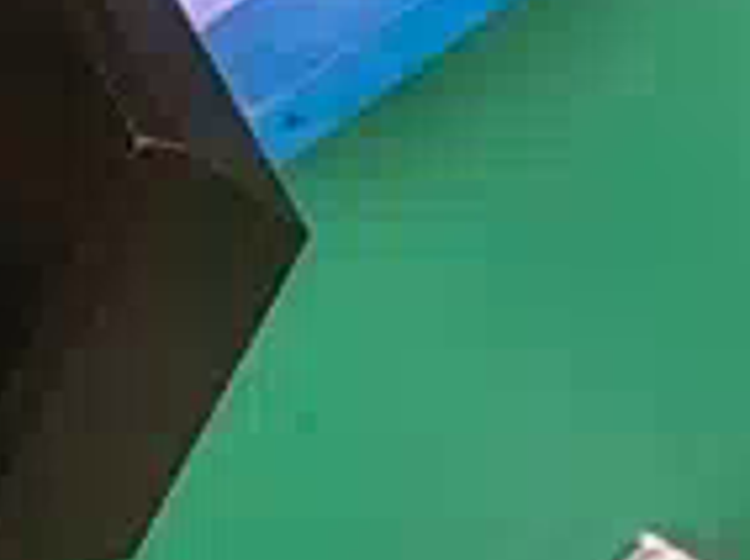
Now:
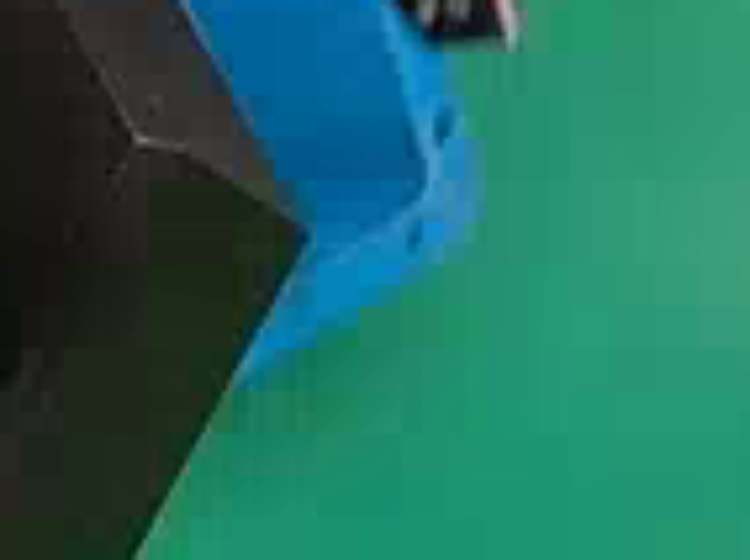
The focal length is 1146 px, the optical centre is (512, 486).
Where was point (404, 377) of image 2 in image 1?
[661, 5]
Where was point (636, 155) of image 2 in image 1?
out of view
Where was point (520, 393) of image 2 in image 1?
out of view
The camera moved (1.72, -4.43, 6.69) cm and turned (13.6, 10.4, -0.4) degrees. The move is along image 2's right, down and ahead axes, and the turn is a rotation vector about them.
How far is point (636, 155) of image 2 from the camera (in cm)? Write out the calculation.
Match in image 1: out of view, so can't triangulate
Depth ≈ 56.6 cm
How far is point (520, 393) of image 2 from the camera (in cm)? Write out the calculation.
Match in image 1: out of view, so can't triangulate
Depth ≈ 54.9 cm
